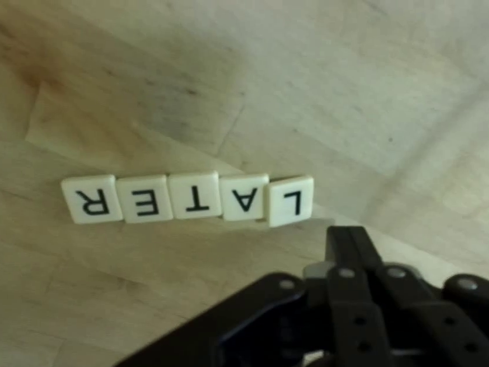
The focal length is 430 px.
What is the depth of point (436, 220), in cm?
18.8
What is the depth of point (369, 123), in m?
0.158
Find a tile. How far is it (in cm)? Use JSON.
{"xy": [143, 190], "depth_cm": 15.9}
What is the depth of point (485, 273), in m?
0.210
